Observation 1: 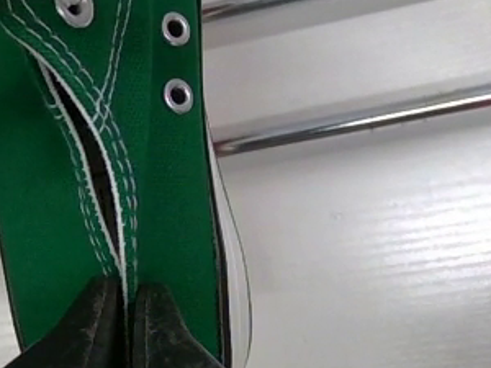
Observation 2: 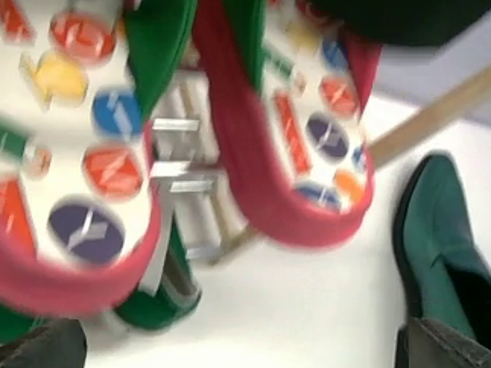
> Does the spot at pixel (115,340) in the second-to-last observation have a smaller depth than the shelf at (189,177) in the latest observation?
Yes.
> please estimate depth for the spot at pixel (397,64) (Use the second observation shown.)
705 millimetres.
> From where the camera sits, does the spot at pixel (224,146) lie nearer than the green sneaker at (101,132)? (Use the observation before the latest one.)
No.
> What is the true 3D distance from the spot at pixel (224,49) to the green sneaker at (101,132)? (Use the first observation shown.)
172 millimetres.
